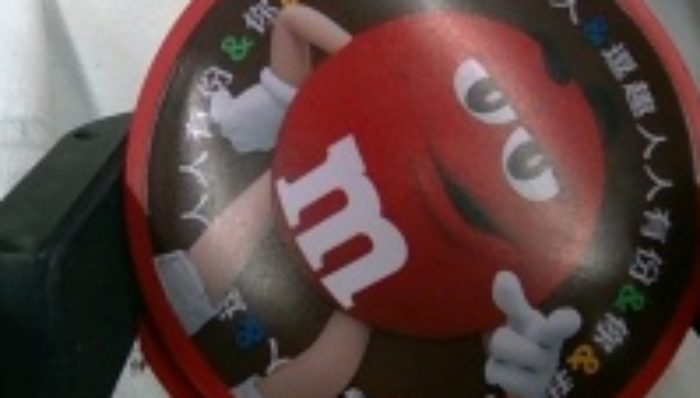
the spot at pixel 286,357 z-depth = 6.9 cm
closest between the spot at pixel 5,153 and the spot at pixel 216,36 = the spot at pixel 216,36
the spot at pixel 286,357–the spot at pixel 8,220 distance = 2.8 cm
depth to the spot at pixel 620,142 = 7.1 cm
